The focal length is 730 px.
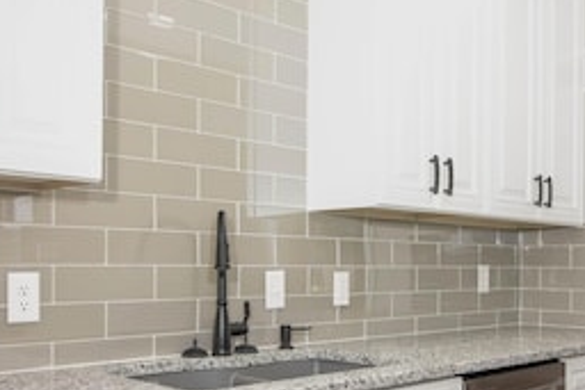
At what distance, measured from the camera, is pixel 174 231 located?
2136 mm

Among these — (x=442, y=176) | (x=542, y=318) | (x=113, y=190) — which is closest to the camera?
(x=113, y=190)

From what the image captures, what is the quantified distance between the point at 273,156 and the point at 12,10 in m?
1.02

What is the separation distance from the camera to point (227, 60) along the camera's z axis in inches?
92.1

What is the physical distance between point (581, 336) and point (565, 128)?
890 mm

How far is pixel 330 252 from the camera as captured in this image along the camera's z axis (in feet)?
8.45

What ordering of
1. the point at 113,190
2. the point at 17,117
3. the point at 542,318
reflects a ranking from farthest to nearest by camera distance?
the point at 542,318 > the point at 113,190 > the point at 17,117

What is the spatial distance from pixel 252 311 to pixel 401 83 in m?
0.87

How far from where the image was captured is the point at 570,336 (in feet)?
9.66

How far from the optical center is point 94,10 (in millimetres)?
1753

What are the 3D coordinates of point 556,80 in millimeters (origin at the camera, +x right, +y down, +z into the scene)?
(1107, -464, 3114)

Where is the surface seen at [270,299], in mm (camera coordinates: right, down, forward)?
(-70, 348, 2346)

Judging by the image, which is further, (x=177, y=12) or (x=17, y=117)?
(x=177, y=12)

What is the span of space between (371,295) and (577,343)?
777mm

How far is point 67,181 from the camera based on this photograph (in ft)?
5.60

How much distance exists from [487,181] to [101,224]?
144 cm

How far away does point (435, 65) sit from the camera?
100.0 inches

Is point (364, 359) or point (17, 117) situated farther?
point (364, 359)

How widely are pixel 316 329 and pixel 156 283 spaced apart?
0.65 meters

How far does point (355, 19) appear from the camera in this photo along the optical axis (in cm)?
245

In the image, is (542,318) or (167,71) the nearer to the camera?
(167,71)

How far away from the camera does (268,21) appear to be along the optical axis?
2.49 m

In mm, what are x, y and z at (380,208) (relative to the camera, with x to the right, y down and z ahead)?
(292, 53, 2414)
